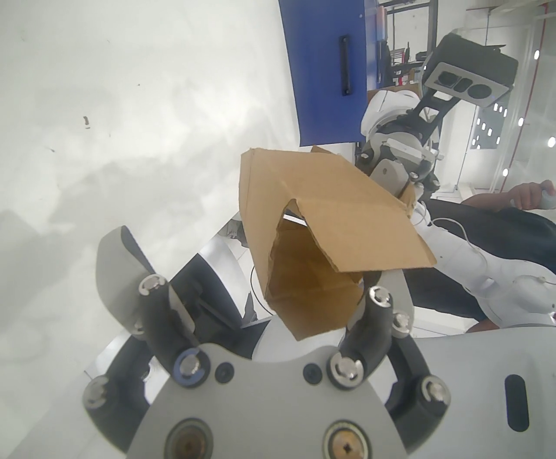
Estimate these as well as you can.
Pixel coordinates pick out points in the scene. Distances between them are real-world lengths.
- distance point (480,93) to point (188,174): 338 mm
- viewer distance to point (461,120): 4557 mm
- point (213,274) distance from point (495,305): 782 mm
- estimated depth of point (338,103): 581 mm
- nearest pick (point (480,93), point (397,141)): point (480,93)
- point (213,274) depth: 772 mm
- point (188,174) camera depth: 307 mm
